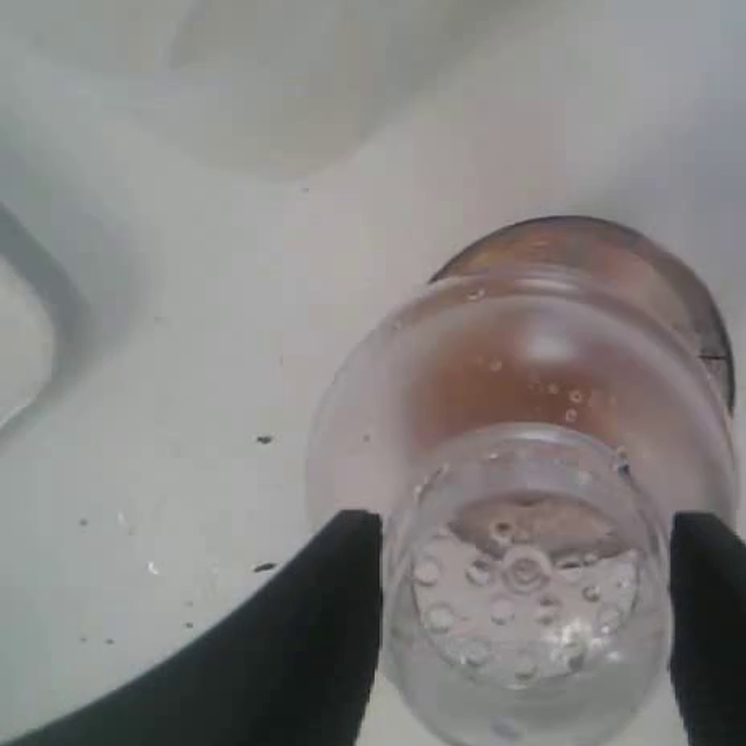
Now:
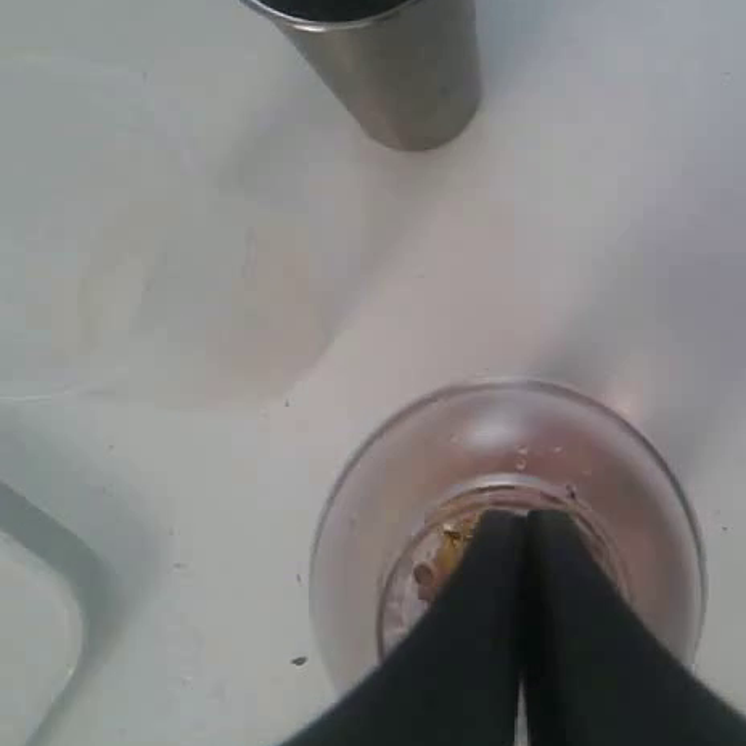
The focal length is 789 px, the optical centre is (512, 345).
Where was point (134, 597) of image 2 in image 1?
[108, 336]
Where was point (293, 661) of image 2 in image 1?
[259, 439]
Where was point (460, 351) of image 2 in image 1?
[492, 190]
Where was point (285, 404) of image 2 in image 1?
[303, 191]
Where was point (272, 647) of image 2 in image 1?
[239, 418]
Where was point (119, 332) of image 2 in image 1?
[143, 64]
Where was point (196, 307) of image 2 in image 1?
[232, 63]
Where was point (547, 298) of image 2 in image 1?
[590, 163]
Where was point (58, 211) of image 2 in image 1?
out of view
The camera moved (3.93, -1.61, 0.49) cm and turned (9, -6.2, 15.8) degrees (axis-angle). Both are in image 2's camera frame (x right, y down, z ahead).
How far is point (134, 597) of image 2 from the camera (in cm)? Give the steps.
Match in image 1: (108, 336)
Lens distortion: small
Corrected for the turn = (108, 336) rotated by (-9, 6.2, -15.8) degrees = (232, 553)
Disparity in x = 232 - 134 = 98 px
Pixels from centre = 232 - 512 = -280 px
Depth = (focal length · move right - pixels from centre · move ahead) / disparity = (789 · 3.93 - (-280) · 0.49) / 98 = (3100.77 - (-137.2)) / 98 = 3237.97 / 98 = 33.0 cm
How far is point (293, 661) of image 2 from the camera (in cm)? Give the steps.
Match in image 1: (259, 439)
Lens distortion: small
Corrected for the turn = (259, 439) rotated by (-9, 6.2, -15.8) degrees = (394, 618)
Disparity in x = 394 - 293 = 101 px
Pixels from centre = 394 - 512 = -118 px
Depth = (focal length · move right - pixels from centre · move ahead) / disparity = (789 · 3.93 - (-118) · 0.49) / 101 = (3100.77 - (-57.82)) / 101 = 3158.59 / 101 = 31.3 cm
